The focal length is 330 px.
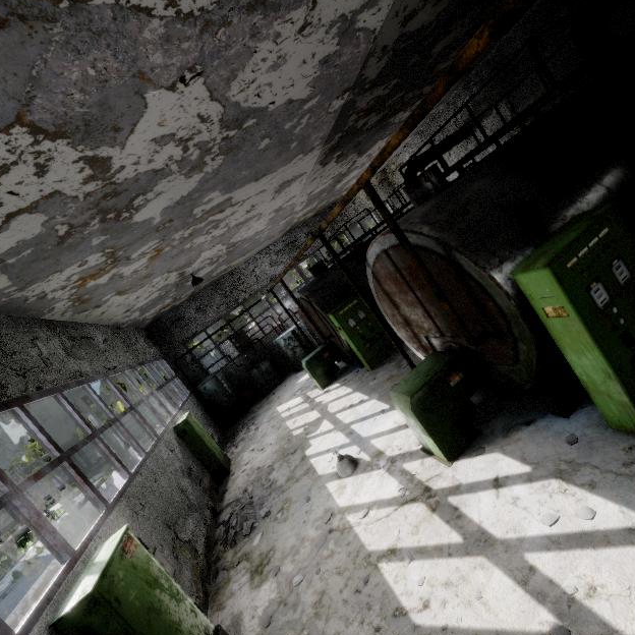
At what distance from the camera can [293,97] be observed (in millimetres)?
6393

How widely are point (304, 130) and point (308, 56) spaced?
2.64m

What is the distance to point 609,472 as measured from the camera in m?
3.78

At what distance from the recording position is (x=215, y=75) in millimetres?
4550

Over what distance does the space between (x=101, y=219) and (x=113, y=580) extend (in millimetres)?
5512

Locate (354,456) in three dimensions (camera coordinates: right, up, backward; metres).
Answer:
(0.85, -3.15, -7.42)

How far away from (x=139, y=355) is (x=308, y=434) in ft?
26.3

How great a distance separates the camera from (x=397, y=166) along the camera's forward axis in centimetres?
2082

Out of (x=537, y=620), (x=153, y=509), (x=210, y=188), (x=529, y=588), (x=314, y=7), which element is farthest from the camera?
(x=210, y=188)

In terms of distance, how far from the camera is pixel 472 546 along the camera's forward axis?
4.04 metres

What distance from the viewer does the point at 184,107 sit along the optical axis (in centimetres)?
472

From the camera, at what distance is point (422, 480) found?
5486mm

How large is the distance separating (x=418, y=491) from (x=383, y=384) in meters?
4.53

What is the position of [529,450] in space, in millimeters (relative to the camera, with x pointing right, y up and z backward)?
(3056, -1909, -4696)

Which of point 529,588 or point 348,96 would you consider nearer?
point 529,588

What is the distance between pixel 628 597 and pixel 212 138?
7.90 m

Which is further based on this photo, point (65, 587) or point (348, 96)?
point (348, 96)

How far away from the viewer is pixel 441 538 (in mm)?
4391

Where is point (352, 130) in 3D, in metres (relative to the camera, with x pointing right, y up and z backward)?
(1.15, 6.11, -10.58)

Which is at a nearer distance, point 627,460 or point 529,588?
point 529,588

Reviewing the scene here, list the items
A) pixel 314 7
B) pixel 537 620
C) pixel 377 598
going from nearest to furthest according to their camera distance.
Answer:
1. pixel 537 620
2. pixel 377 598
3. pixel 314 7

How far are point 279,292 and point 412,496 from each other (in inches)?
2092

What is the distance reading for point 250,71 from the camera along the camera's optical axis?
4.94 meters
